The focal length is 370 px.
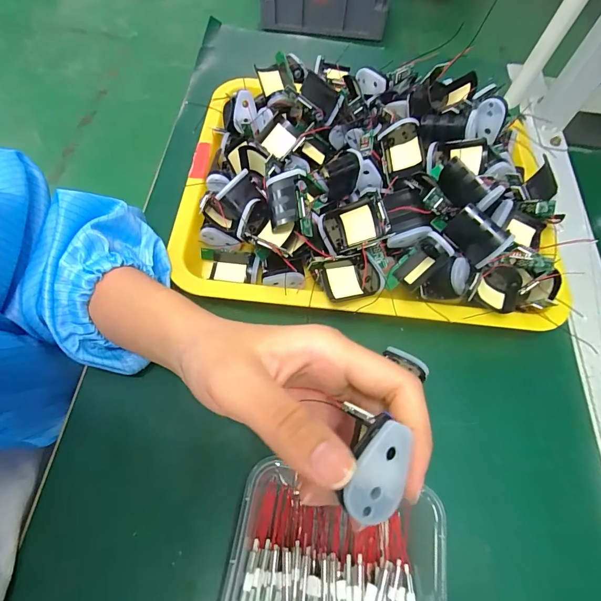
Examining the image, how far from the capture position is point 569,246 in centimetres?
34.5

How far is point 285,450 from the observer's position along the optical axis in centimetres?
12.9

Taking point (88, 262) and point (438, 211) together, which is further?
point (438, 211)

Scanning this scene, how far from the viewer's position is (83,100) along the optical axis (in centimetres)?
156.5

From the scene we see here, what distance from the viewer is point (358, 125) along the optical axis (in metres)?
0.35

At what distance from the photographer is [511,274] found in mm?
300

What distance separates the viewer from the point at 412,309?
29.1cm

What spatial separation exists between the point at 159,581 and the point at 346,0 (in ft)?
6.90

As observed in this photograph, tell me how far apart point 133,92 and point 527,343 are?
71.02 inches

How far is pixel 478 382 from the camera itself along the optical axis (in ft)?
0.98

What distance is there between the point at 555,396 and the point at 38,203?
1.397 feet

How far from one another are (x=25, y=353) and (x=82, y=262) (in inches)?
2.92

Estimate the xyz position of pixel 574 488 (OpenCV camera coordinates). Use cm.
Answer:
(19.8, 13.6, 26.7)

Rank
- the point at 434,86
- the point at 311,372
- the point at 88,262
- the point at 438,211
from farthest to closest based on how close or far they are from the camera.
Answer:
1. the point at 434,86
2. the point at 438,211
3. the point at 88,262
4. the point at 311,372

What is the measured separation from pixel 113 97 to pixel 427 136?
1.73 meters

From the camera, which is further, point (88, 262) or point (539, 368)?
point (539, 368)

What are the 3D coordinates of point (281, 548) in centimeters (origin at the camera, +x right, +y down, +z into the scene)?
(-1.1, 14.5, 21.7)

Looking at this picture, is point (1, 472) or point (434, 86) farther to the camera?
point (434, 86)

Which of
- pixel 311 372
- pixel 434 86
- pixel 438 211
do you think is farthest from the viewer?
pixel 434 86

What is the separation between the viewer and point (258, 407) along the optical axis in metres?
0.14

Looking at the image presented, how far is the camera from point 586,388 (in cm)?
30.0

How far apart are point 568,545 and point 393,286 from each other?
0.691 feet

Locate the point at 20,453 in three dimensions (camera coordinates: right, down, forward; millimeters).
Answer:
(-205, 112, 270)
